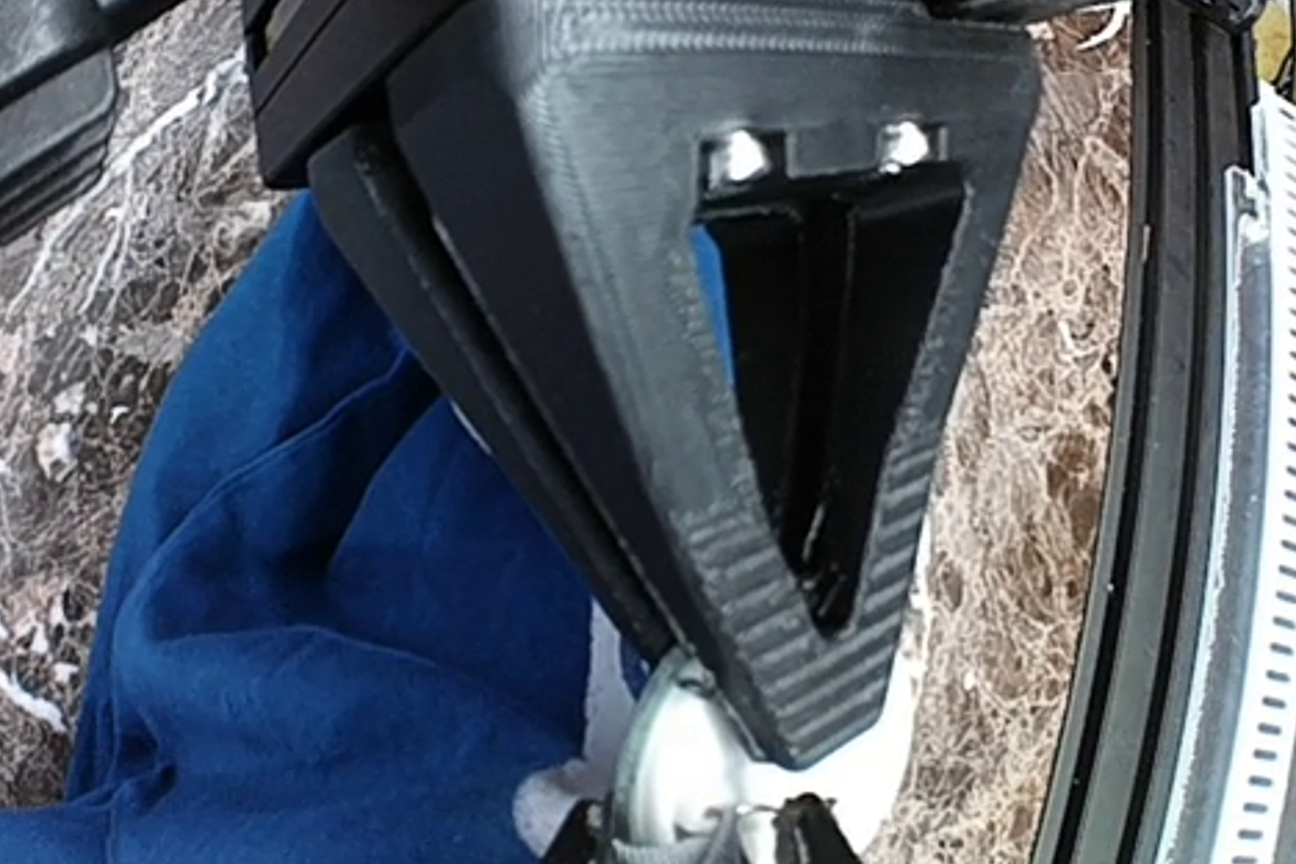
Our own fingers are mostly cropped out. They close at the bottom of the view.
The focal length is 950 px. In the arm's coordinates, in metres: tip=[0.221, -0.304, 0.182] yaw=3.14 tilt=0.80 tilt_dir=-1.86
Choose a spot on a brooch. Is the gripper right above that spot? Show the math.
Brooch: pixel (679, 779)
Spot straight below the gripper: (527, 726)
Error right in the picture ≈ -0.004 m
Error up in the picture ≈ 0.008 m, after correcting for the viewing angle (in raw pixels, the point is below the landing spot)
Picture right, in the arm's axes = (cos(yaw), sin(yaw)) = (cos(3.14), sin(3.14)) = (-1.000, 0.002)
Picture up, in the arm's axes = (-sin(yaw), cos(yaw)) = (-0.002, -1.000)
Move = error right × picture right + error up × picture up = -0.004 × (-1.000, 0.002) + 0.008 × (-0.002, -1.000) = (0.004, -0.008) m
Goal = tip + move = (0.221, -0.304) + (0.004, -0.008) = (0.225, -0.312) m
Length of the move = √(0.004² + (-0.008)²) = 0.009 m
Lined up (within 0.02 m)? 0.009 < 0.02, so yes
